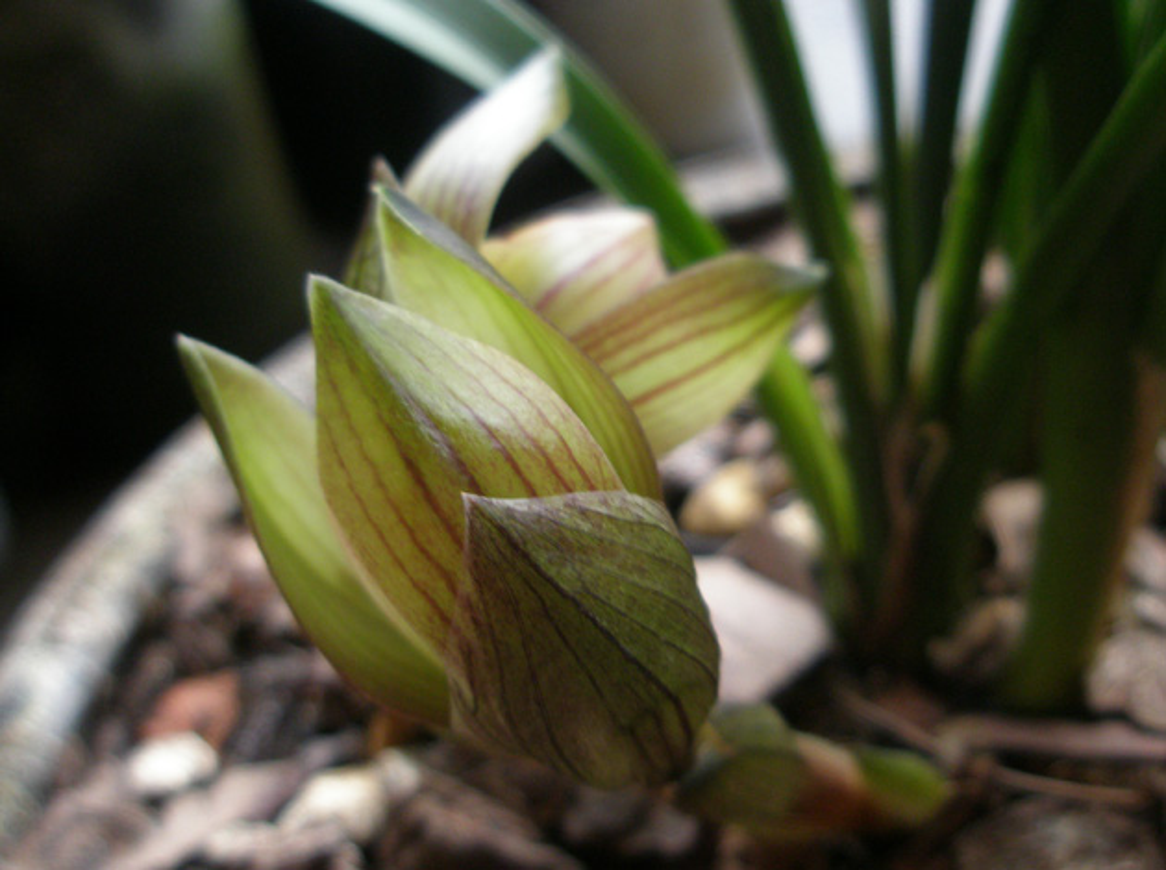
**Question:** Has the small white pebble at (354, 796) got more than 20 centimetres of space between it and the camera? Format: JSON
**Answer:** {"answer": false}

**Question:** quick q: pixel (511, 376) farther from cam than pixel (76, 650)? Format: JSON
**Answer:** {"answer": false}

**Question:** Estimate the depth separation of pixel (26, 702) relative to the green petal at (310, 535). I need it in cm. Round it. Format: JSON
**Answer:** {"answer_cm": 5}

**Question:** Depth estimate for pixel (1091, 78), please. I need it in cm. Round it. Format: JSON
**Answer:** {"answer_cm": 10}

